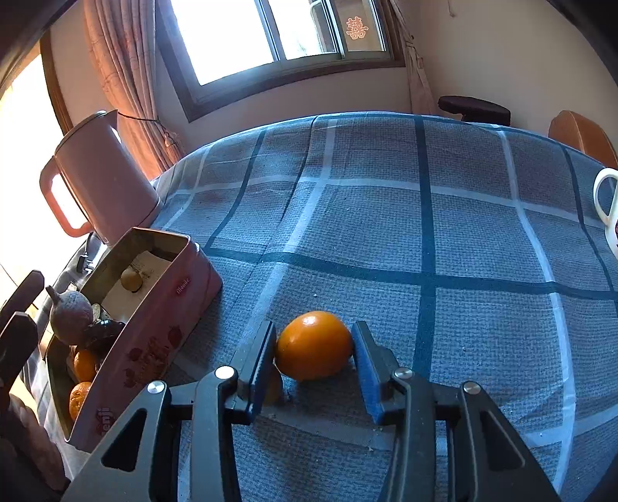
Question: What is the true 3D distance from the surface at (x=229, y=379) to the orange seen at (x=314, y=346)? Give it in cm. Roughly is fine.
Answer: 4cm.

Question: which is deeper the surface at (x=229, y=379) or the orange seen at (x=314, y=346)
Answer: The orange seen at (x=314, y=346).

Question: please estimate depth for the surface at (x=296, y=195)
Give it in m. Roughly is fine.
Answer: 0.23m.

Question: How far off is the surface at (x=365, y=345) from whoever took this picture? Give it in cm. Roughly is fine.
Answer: 10cm.

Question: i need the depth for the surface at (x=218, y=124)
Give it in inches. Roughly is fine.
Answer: 36in.

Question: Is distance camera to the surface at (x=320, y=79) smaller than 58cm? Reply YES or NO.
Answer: NO.

